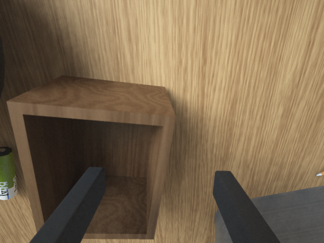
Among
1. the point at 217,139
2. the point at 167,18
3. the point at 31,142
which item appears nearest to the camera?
the point at 31,142

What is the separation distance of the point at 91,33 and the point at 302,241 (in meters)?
0.250

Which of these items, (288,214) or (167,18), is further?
(288,214)

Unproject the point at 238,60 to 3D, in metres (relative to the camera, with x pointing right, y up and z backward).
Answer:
(0.061, 0.049, -0.145)

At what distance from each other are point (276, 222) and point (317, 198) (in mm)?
60

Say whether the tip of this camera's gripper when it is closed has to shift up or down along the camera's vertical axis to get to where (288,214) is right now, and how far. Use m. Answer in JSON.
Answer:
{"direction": "down", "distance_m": 0.059}

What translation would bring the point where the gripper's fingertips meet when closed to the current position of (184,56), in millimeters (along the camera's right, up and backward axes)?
(19, 88, -24)

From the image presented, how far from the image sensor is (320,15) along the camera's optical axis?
13.6cm

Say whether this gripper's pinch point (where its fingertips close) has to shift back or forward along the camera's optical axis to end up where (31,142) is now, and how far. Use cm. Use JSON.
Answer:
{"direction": "back", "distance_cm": 2.0}

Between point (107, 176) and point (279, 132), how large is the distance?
17.3 centimetres

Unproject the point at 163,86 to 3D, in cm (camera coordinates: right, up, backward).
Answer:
(0.1, 2.9, -14.9)

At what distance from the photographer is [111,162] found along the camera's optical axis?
173 millimetres

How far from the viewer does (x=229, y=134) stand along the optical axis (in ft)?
0.571

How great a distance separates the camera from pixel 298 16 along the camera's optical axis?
135 mm

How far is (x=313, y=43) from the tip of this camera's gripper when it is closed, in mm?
159

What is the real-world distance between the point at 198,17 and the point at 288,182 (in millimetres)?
202

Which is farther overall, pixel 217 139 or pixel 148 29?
pixel 217 139

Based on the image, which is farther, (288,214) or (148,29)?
(288,214)

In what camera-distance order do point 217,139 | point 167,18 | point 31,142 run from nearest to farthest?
point 31,142, point 167,18, point 217,139

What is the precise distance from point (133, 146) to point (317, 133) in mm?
182

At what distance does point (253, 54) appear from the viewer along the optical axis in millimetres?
144

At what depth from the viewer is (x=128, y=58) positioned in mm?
138

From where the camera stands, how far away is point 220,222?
0.207 metres

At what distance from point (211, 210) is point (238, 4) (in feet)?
0.687

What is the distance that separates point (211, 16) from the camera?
131mm

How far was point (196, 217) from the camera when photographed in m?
0.221

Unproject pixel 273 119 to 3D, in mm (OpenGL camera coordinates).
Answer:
(104, 1, -171)
